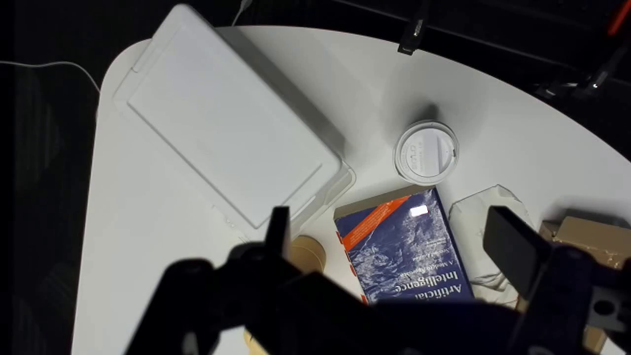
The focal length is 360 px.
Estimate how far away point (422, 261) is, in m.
0.655
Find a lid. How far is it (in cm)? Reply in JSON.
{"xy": [426, 149], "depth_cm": 51.3}
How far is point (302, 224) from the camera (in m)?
0.694
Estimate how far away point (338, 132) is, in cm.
65.5
